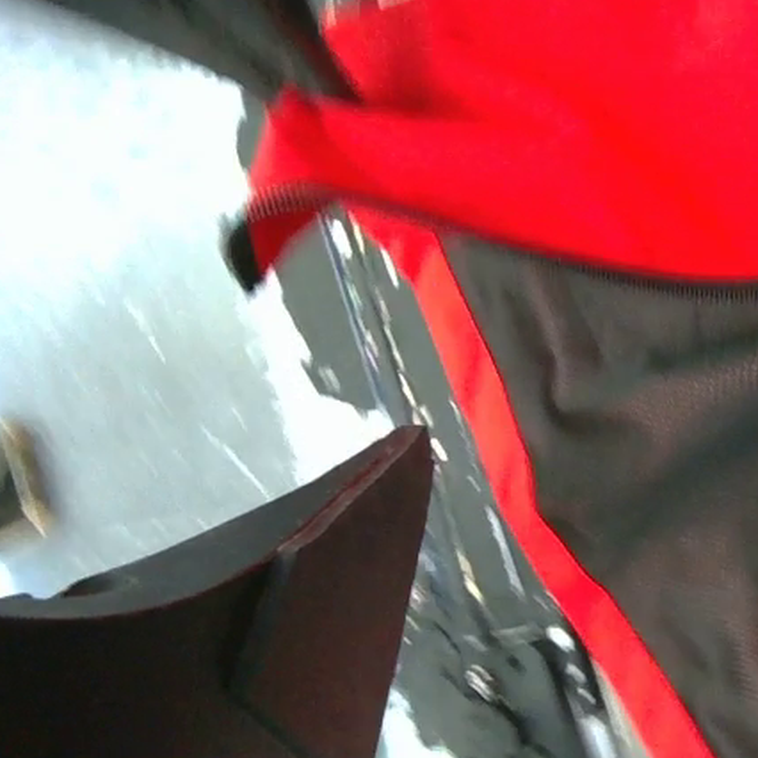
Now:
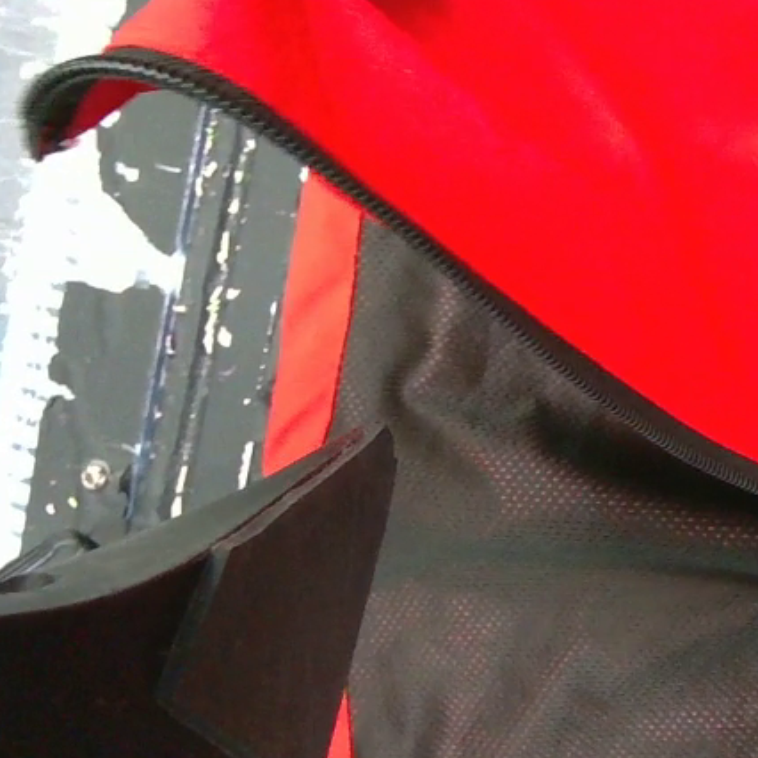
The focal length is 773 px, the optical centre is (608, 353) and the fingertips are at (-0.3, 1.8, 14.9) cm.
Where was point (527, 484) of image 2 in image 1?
[663, 407]
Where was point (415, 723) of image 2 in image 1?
[714, 656]
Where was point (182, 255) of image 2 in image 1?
[382, 404]
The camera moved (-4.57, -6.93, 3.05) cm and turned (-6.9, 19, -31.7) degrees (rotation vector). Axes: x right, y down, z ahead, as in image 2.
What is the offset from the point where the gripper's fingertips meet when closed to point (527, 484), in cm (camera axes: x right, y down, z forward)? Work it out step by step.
Match in image 1: (663, 407)
Lens distortion: small
Without the rotation = (663, 407) rotated by (6.9, -19, 31.7) degrees = (403, 268)
Disparity in y = 268 - 484 = -216 px
Pixels from centre = 268 - 353 = -85 px
Depth = (focal length * move down - pixels from centre * move ahead) / disparity = (773 * (-6.93) - (-85) * 3.05) / (-216) = (-5356.89 - (-259.25)) / (-216) = -5097.64 / (-216) = 23.6 cm
Right of the camera = (x - centre x) * depth / focal length = (527 - 608) * 23.6 / 773 = -2.5 cm
Down from the camera = (y - centre y) * depth / focal length = (484 - 353) * 23.6 / 773 = 4.0 cm
From the fingertips = (right, down, depth) - fingertips = (-2.5, 4.0, 23.6) - (-0.3, 1.8, 14.9) = (-2.2, 2.2, 8.7) cm
Would closing now pinch that exact spot? no
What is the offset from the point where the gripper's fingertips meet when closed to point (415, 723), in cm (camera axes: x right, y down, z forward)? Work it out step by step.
Match in image 1: (714, 656)
Lens distortion: small
Without the rotation = (714, 656) rotated by (6.9, -19, 31.7) degrees = (316, 507)
Disparity in y = 507 - 723 = -216 px
Pixels from centre = 507 - 353 = 154 px
Depth = (focal length * move down - pixels from centre * move ahead) / disparity = (773 * (-6.93) - 154 * 3.05) / (-216) = (-5356.89 - 469.7) / (-216) = -5826.59 / (-216) = 27.0 cm
Right of the camera ~ -6.8 cm
Down from the camera ~ 13.1 cm
From the fingertips = (right, down, depth) - fingertips = (-6.8, 13.1, 27.0) - (-0.3, 1.8, 14.9) = (-6.5, 11.3, 12.1) cm
Would closing now pinch that exact spot? no
